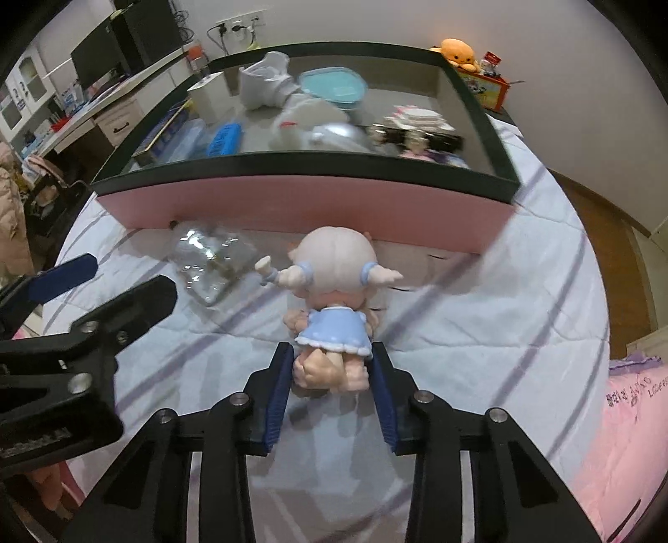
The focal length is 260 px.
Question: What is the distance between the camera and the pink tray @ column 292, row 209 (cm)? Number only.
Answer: 13.2

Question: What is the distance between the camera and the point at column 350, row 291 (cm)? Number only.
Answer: 10.9

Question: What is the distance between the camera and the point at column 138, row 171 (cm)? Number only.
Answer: 11.3

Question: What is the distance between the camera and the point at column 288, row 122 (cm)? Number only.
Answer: 12.9

